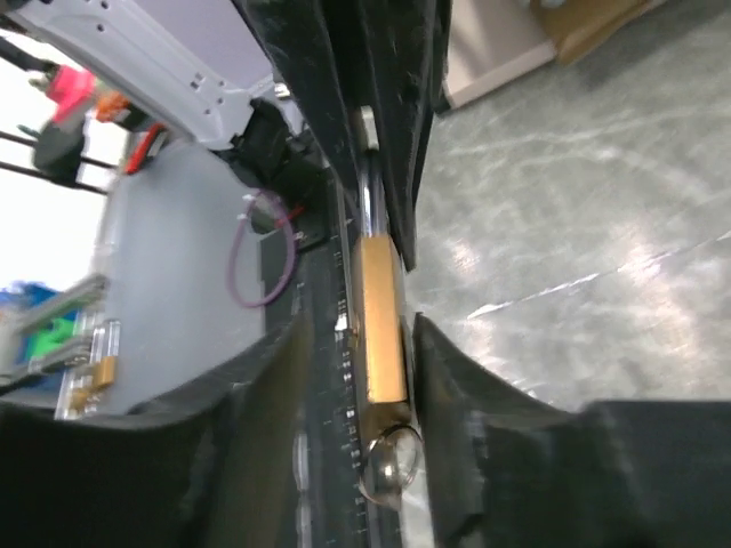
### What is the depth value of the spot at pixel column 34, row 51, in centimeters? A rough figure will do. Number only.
124

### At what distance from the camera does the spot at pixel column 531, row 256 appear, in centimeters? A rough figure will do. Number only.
42

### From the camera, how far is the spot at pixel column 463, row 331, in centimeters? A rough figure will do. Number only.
43

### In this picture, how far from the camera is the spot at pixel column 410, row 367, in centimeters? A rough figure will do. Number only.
12

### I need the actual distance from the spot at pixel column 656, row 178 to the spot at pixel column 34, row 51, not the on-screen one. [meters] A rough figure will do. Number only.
1.56

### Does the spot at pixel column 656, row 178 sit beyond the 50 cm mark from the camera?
no

